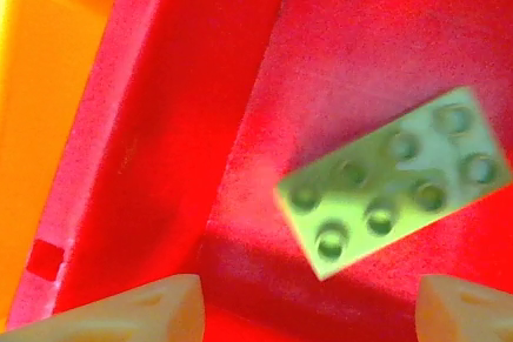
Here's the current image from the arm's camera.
(1) Horizontal direction for moving the green lego at (x=395, y=181) to the red bin at (x=219, y=76)? (left/right)
Solution: Left.
(2) Looking at the gripper camera image, is the green lego at (x=395, y=181) narrower than 10 mm? Reply YES or NO.
Solution: NO.
(3) To get to the red bin at (x=219, y=76), what vertical direction in the photo does the green lego at (x=395, y=181) need to move in?
Solution: Up.
